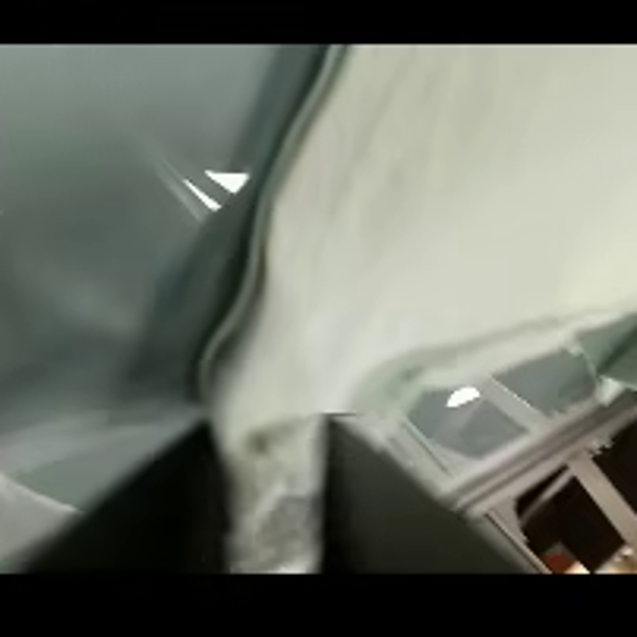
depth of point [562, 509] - 752 mm
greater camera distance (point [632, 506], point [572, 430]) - point [632, 506]
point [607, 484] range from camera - 673 mm
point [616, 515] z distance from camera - 673 mm
